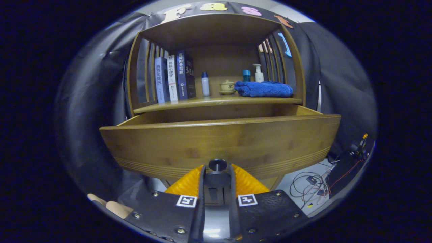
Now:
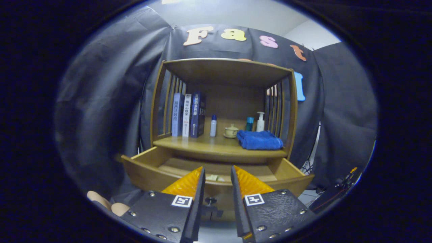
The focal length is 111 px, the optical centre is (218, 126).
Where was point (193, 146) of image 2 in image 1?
[184, 102]
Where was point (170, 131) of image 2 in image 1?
[156, 97]
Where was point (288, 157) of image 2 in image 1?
[304, 103]
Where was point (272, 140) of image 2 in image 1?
[279, 85]
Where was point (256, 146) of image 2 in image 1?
[263, 91]
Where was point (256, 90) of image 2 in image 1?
[247, 47]
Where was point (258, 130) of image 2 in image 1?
[258, 81]
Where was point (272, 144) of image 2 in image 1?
[281, 89]
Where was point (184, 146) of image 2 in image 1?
[174, 104]
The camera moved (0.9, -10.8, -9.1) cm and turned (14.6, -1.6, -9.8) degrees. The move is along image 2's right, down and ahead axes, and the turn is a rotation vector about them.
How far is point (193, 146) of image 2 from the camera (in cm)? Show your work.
In image 1: (184, 102)
Lens distortion: too large to triangulate
Depth by eye ≈ 42.4 cm
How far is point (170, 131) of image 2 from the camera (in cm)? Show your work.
In image 1: (156, 97)
Lens distortion: too large to triangulate
Depth by eye ≈ 57.1 cm
